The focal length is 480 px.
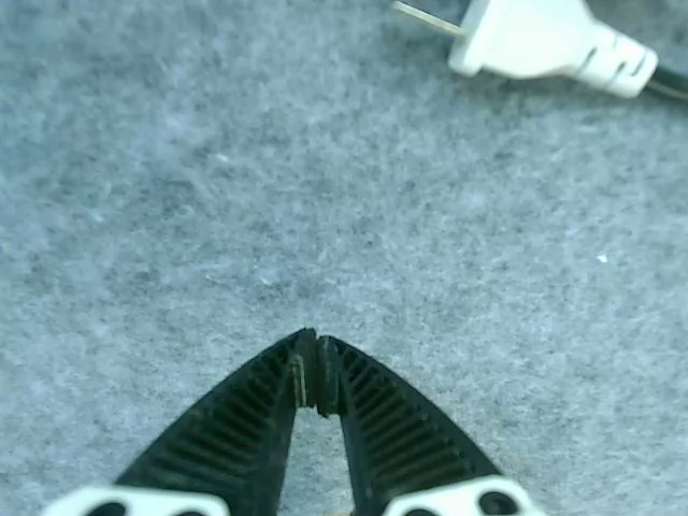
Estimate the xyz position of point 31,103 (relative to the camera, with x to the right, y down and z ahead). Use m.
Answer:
(-0.071, -0.034, 0.105)

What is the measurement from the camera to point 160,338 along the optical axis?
5.24 inches

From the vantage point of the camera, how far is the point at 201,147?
109 mm

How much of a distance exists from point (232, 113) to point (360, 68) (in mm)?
29

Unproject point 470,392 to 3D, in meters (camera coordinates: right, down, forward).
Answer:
(0.033, 0.039, 0.141)

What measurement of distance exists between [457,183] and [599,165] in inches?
1.26

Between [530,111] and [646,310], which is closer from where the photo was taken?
[530,111]

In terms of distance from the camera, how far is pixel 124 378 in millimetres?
140

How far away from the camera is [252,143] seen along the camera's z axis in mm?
109

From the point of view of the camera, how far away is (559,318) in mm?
128

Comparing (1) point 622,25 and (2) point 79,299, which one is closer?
(1) point 622,25

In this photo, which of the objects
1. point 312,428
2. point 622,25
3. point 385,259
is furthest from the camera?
point 312,428

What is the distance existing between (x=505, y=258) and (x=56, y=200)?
110 millimetres

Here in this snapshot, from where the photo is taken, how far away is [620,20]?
0.097 m

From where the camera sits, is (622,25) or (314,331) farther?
(314,331)

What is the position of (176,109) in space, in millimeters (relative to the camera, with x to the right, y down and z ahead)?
(-39, -33, 106)

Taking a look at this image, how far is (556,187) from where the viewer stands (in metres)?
0.113

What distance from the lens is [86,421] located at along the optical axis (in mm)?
147

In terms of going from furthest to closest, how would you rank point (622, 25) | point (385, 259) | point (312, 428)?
point (312, 428), point (385, 259), point (622, 25)

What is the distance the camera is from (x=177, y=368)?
13.8 cm

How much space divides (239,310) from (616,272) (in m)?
0.097

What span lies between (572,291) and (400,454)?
0.219 feet

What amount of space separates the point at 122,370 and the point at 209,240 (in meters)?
0.051
